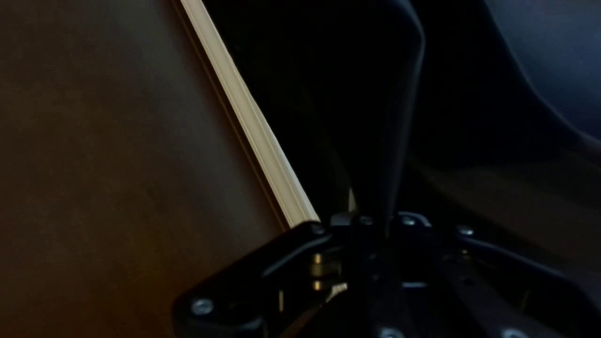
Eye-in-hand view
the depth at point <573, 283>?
approximately 0.093 meters
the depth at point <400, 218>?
approximately 0.129 meters
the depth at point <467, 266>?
approximately 0.095 meters
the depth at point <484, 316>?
approximately 0.074 meters
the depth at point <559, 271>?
approximately 0.098 meters
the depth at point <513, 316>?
approximately 0.074 meters
